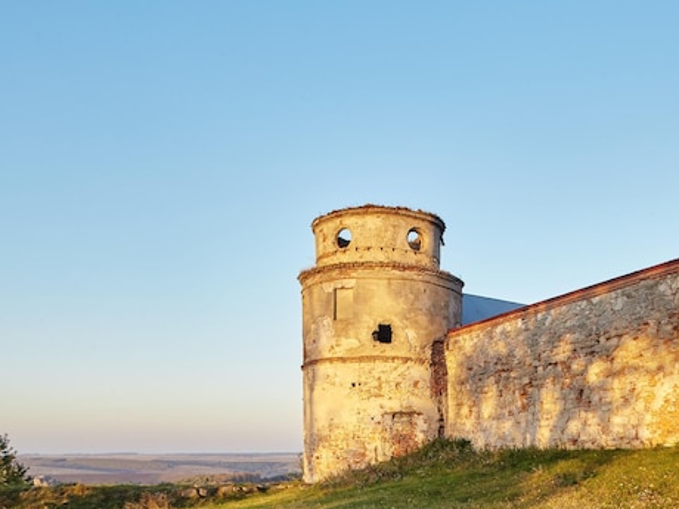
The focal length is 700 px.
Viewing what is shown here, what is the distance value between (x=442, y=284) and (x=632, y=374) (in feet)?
41.1

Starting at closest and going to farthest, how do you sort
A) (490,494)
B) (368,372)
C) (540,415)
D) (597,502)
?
(597,502) < (490,494) < (540,415) < (368,372)

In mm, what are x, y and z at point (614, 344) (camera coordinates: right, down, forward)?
(8654, 2831, 21665)

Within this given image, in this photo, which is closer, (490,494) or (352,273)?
(490,494)

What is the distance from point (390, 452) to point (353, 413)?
7.51 ft

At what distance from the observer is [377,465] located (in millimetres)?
29280

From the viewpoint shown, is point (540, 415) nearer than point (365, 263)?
Yes

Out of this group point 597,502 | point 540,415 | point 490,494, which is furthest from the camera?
point 540,415

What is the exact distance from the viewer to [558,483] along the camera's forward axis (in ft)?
60.7

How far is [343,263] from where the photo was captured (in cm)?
3149

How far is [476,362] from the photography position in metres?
29.0

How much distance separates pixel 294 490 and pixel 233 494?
2.66 metres

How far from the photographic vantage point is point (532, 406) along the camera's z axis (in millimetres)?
25277

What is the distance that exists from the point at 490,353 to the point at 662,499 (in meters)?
13.5

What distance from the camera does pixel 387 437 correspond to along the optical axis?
30064 millimetres

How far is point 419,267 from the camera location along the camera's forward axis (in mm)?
31631

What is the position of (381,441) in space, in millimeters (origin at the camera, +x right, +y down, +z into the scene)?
(1819, 8084, 29990)

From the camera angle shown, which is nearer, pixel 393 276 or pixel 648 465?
pixel 648 465

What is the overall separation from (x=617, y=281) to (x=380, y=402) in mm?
12318

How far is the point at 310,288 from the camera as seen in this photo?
3278 centimetres

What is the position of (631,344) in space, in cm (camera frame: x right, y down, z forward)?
(891, 275, 2105)

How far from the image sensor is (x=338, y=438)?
30205 millimetres

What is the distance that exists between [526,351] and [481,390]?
339 centimetres
